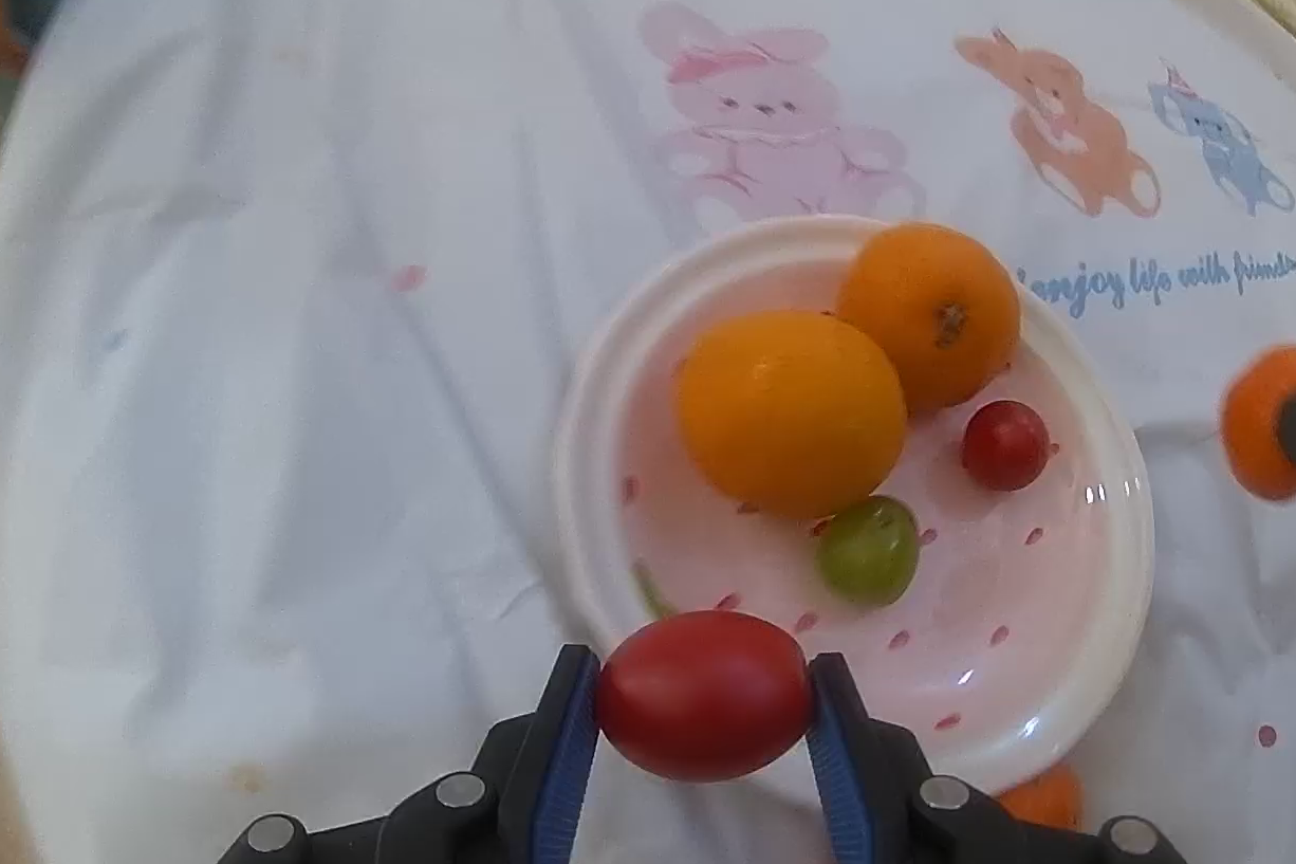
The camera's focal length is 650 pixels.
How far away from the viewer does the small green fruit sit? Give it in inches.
7 inches.
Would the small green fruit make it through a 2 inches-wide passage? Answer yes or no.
Yes.
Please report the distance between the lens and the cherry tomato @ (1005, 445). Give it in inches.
8 inches.
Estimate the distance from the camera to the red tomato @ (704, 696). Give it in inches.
4 inches.
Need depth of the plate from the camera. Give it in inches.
8 inches.
